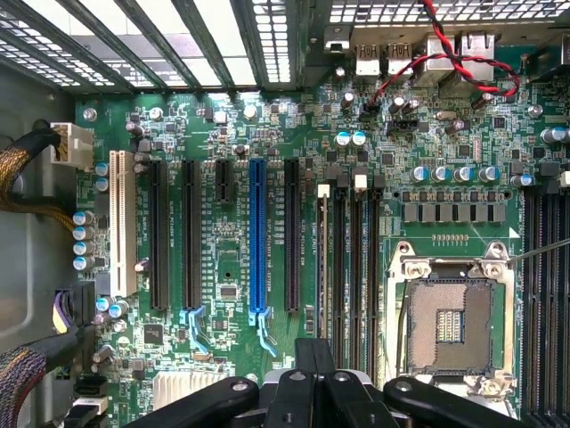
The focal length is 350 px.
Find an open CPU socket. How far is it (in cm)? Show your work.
Pixel: (450, 325)
Opposite edges: (387, 327), (512, 326)
Apparent size = √((512 - 387)² + (327 - 326)²) = 125 px
Real size ≈ 7.6 cm
Depth = focal length × real size / apparent size = 350 × 7.6 / 125 = 21.3 cm
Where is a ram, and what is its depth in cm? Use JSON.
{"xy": [321, 267], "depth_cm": 21.4}
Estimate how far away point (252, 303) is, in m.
0.208
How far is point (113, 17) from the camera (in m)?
0.136
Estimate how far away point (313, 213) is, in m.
0.215
